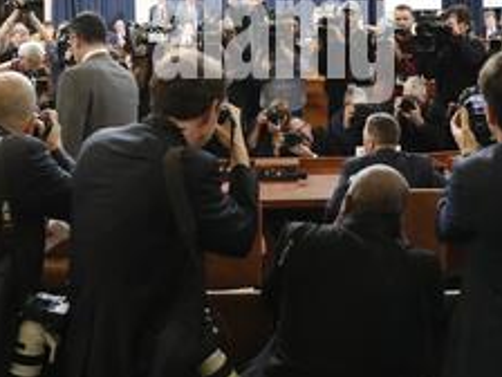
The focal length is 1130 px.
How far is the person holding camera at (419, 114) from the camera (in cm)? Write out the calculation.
Edges: (410, 76), (428, 152)
True span: about 40.7 cm
Apparent span = sqrt((428 - 410)^2 + (152 - 76)^2) = 78 px
Distance from the camera = focal length * true span / apparent span = 1130 * 40.7 / 78 = 589.6 cm
